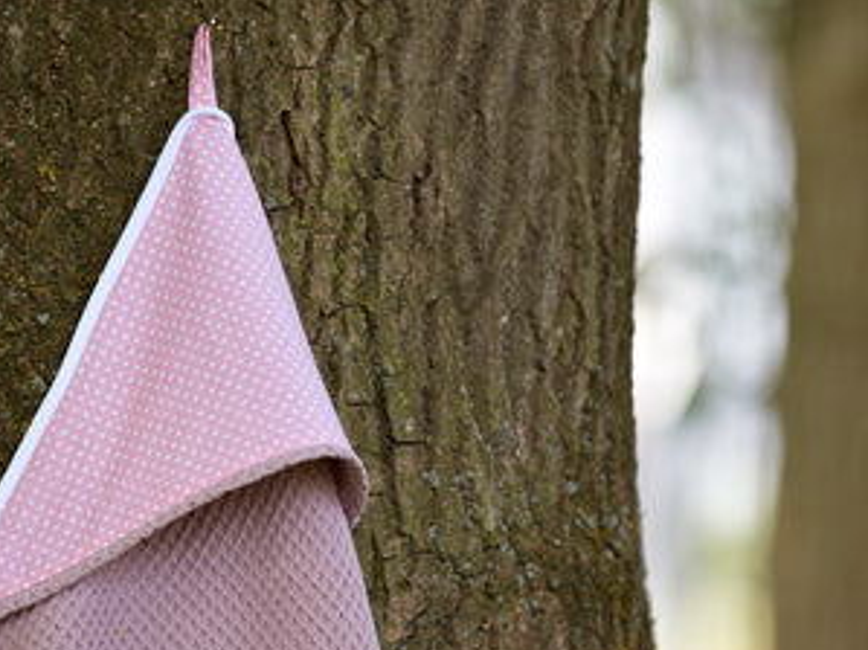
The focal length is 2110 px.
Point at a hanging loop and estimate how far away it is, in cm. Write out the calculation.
Position in the image: (201, 71)
Edge pixels: (201, 24), (201, 105)
Size in the image = 105 - 24 = 81 px
True size ≈ 4.0 cm
Depth = focal length × true size / size in the image = 2110 × 4.0 / 81 = 104.2 cm
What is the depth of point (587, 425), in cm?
114.3
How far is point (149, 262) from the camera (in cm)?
102.5
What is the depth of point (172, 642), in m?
1.02
